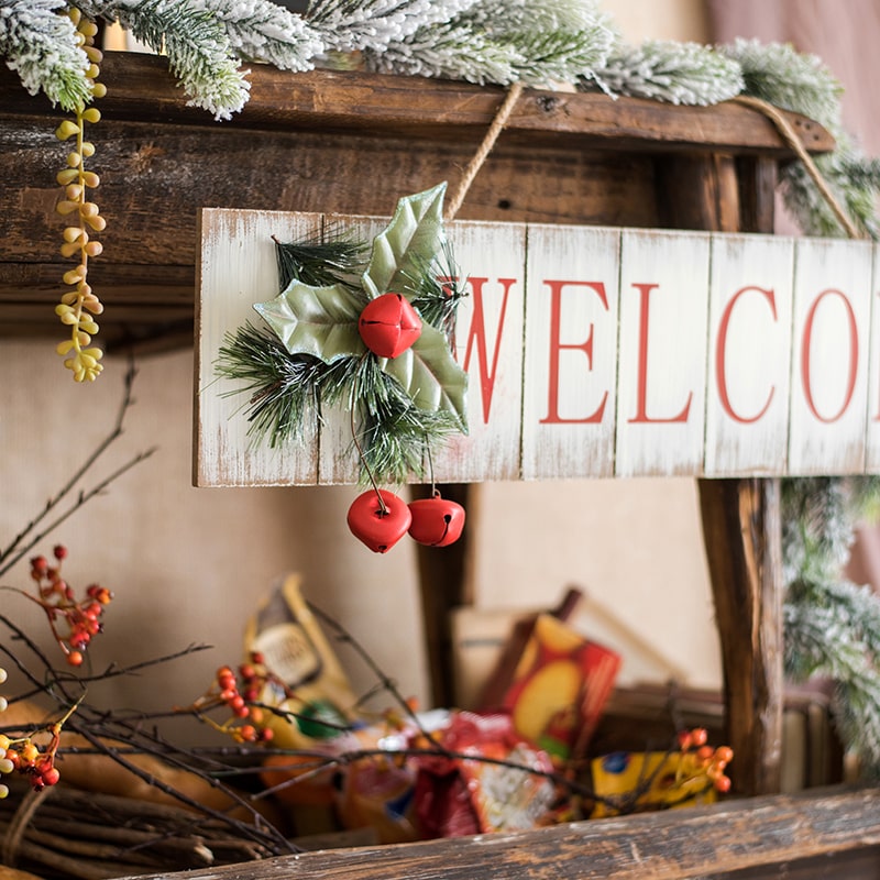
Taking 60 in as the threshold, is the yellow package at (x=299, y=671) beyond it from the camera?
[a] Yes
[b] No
b

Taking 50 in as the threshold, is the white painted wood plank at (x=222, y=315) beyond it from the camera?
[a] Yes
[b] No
b

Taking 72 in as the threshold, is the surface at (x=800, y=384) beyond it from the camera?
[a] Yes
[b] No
b

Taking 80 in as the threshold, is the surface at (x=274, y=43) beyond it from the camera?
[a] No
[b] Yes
a

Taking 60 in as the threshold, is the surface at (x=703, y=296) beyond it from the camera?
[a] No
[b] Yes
a

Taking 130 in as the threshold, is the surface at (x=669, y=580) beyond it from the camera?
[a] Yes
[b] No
b

